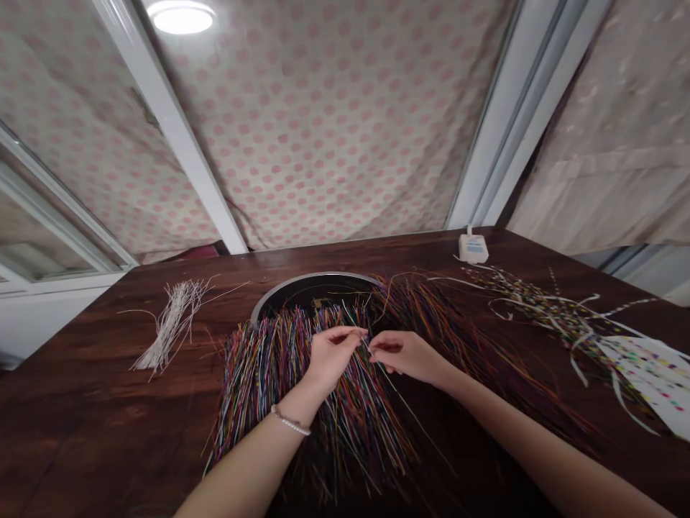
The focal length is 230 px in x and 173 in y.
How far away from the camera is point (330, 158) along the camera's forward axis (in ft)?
2.10

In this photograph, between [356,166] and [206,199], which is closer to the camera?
[206,199]

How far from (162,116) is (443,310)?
0.78m

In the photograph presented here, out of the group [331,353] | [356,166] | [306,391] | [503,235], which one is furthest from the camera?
[503,235]

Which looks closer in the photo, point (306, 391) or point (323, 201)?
point (306, 391)

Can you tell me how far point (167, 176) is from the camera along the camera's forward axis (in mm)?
561

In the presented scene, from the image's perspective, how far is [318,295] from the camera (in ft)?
1.67

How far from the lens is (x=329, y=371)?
0.927 feet

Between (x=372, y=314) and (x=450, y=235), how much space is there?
0.52 m

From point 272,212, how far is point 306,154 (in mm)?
233

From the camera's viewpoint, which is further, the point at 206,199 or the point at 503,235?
the point at 503,235

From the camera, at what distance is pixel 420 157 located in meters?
0.70

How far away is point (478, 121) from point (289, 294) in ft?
2.46

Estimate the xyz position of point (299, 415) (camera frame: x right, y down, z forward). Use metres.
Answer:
(-0.052, 0.235, 0.248)

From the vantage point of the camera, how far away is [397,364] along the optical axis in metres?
0.31

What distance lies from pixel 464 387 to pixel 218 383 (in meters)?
0.34

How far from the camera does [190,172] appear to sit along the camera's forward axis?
52.2 centimetres

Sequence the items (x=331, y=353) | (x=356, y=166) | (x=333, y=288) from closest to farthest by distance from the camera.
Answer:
(x=331, y=353)
(x=333, y=288)
(x=356, y=166)

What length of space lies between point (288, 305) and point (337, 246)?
0.34 meters

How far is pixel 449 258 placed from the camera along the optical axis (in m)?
0.64

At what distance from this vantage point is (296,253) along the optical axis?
734mm

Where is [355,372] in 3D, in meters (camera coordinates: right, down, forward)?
(0.014, 0.224, 0.339)

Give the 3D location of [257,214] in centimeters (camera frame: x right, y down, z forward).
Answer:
(-28.2, -19.0, 69.4)
